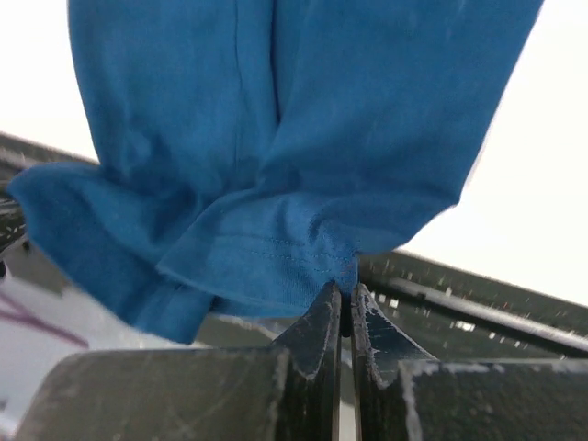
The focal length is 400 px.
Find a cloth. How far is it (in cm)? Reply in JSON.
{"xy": [277, 137], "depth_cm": 19.1}
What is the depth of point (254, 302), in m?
0.168
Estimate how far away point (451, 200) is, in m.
0.193
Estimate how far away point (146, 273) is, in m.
0.192
